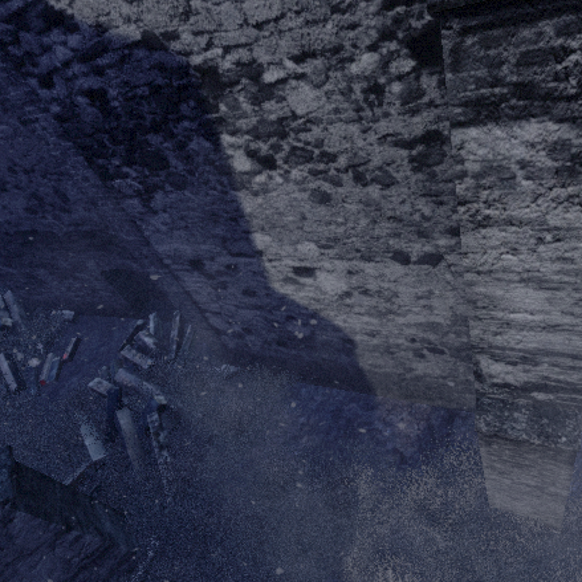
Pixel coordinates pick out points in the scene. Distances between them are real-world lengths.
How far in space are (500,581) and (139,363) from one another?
19.0 feet

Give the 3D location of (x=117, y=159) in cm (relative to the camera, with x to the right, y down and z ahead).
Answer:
(-162, -125, 407)

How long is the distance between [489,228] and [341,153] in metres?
1.49

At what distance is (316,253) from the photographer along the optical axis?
3983 mm

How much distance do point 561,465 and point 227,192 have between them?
3.35 m

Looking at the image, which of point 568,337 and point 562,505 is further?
point 562,505

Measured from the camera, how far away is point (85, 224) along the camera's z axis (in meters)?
6.70

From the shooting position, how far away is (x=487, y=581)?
3.71 m

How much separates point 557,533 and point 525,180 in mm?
3769

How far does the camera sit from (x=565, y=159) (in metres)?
1.47

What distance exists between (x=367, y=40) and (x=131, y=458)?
18.9 ft

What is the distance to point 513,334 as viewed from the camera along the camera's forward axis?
2225mm

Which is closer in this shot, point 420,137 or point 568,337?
point 568,337

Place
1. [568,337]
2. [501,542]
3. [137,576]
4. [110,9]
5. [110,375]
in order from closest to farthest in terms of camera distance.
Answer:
[568,337] → [110,9] → [501,542] → [137,576] → [110,375]

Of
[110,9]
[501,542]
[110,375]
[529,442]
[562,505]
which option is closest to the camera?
[529,442]

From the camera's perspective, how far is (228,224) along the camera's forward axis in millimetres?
4164

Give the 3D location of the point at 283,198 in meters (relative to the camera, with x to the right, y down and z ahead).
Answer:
(-0.06, -0.80, 3.59)

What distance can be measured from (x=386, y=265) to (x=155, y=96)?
7.65 feet

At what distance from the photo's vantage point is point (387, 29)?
2256 millimetres

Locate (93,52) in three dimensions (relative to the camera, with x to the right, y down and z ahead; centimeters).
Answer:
(-147, -180, 322)

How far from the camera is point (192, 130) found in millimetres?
3416

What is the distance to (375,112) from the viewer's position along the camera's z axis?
2657 millimetres

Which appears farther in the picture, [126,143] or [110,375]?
[110,375]
